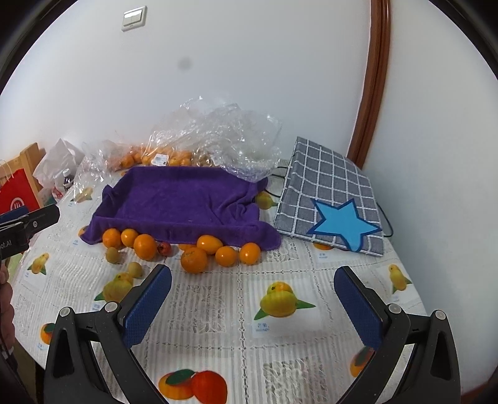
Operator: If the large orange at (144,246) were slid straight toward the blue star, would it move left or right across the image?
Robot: right
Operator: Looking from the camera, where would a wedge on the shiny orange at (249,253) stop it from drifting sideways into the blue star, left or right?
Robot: right
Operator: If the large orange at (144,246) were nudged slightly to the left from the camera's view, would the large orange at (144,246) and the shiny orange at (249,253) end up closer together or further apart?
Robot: further apart
